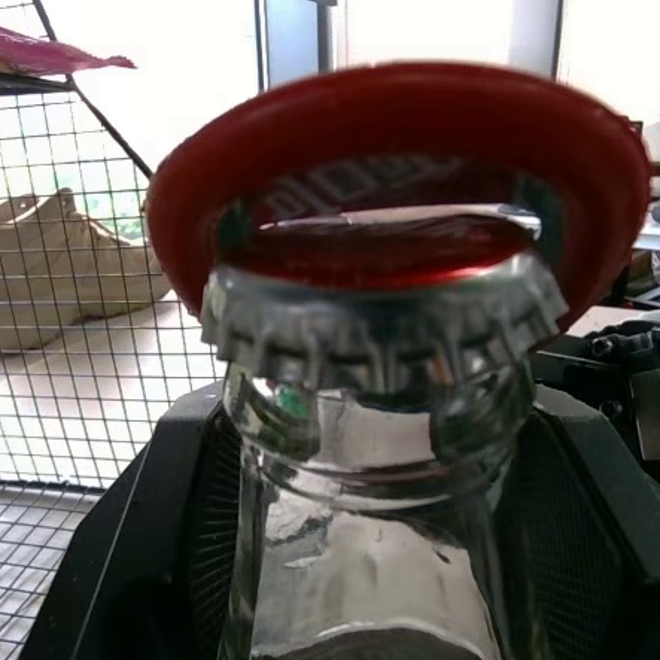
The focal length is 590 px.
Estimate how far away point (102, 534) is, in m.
0.063
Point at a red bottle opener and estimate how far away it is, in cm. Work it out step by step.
Pixel: (531, 164)
Opposite edges: (155, 182), (647, 200)
Size in the image = √((647 − 155)² + (200 − 182)²) = 492 px
Actual size ≈ 5.0 cm
Depth = focal length × actual size / size in the image = 590 × 5.0 / 492 = 6.0 cm
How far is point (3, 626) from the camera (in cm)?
23.6
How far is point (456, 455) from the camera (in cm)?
6.9
